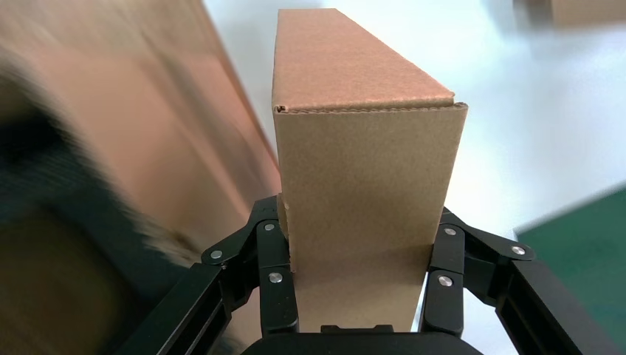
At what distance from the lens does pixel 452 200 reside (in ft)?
1.52

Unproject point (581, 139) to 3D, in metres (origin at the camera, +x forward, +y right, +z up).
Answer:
(0.458, 0.385, 0.060)

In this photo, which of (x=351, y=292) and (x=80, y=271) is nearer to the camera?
(x=351, y=292)

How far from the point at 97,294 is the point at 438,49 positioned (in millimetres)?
595

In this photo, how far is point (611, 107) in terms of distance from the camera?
448 mm

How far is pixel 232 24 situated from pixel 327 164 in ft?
1.09

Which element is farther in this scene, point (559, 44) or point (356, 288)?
point (559, 44)

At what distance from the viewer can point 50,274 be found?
431 mm

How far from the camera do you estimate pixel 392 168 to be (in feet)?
0.30

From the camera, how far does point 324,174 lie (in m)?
0.09

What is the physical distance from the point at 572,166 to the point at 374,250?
50.9 centimetres

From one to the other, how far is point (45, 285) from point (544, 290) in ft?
1.77

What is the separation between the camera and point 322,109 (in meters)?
0.08

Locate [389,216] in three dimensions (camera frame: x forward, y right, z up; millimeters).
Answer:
(103, 24, -11)

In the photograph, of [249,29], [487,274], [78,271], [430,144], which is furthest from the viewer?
[78,271]

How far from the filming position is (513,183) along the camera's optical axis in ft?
1.53

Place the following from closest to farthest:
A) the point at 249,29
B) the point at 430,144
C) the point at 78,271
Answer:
the point at 430,144, the point at 249,29, the point at 78,271

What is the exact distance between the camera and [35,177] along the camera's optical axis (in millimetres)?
333

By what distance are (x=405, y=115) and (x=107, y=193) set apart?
457 mm

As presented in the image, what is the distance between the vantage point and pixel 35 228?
434 millimetres

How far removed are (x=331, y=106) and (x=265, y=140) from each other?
33.2 centimetres

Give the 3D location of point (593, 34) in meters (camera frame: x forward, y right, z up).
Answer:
(0.412, 0.362, 0.190)

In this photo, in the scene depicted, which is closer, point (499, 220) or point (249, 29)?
point (249, 29)
